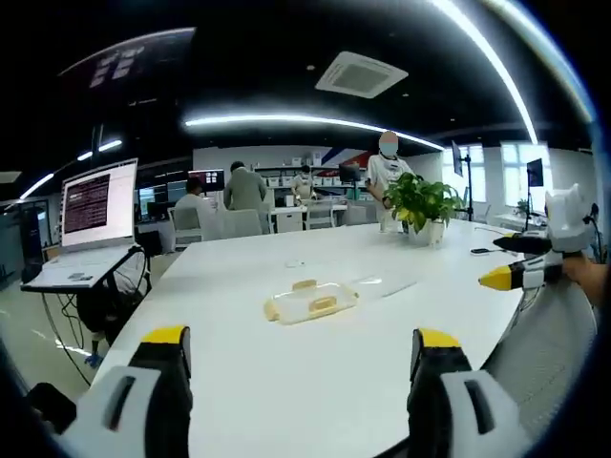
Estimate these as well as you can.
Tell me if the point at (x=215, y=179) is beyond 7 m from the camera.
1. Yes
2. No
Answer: 2.
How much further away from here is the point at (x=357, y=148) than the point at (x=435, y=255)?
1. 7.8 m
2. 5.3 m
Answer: 2.
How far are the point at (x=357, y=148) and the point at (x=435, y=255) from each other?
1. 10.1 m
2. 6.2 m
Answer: 2.
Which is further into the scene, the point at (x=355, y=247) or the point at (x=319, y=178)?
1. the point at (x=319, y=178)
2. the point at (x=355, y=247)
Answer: 1.
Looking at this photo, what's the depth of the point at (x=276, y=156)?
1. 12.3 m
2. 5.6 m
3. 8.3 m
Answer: 2.
